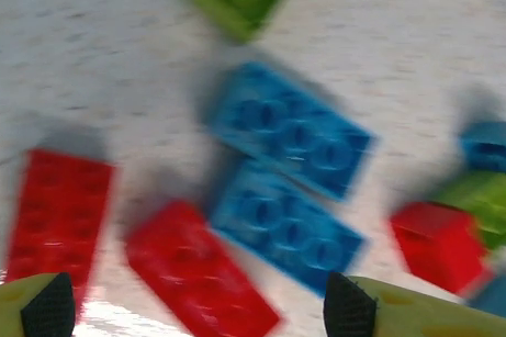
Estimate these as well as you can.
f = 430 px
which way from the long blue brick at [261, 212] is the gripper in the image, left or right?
Left.

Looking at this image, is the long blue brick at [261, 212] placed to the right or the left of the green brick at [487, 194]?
Left.

